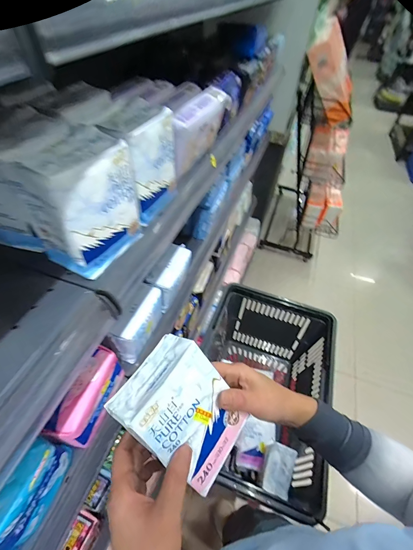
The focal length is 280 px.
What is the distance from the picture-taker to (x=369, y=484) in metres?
0.325

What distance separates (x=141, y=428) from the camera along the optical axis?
0.232m

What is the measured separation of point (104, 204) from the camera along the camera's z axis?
0.932 ft

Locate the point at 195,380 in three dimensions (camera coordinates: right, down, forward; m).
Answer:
(-0.011, 0.103, 0.269)

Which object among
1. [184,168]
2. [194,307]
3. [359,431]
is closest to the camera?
[359,431]

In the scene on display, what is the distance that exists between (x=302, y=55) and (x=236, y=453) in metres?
1.549

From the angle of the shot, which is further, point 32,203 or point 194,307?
point 194,307

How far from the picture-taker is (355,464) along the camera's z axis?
1.065 feet

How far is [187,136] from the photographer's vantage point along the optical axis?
398 mm

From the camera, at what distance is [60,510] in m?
0.374

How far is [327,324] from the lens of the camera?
0.738m

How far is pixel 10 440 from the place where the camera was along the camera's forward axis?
231mm

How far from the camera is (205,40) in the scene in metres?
0.746

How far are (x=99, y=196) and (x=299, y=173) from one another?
154.1 cm

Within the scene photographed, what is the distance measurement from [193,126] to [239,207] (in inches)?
33.18

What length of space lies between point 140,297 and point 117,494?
0.292 m

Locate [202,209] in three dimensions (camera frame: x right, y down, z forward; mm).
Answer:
(-9, -156, 662)

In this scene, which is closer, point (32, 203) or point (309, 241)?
point (32, 203)

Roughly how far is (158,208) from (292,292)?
1662 mm

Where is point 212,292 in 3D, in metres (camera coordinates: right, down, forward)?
(0.024, 0.064, 1.038)

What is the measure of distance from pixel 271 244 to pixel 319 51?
1001mm

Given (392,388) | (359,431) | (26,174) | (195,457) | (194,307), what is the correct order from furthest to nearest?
(392,388) → (194,307) → (359,431) → (195,457) → (26,174)
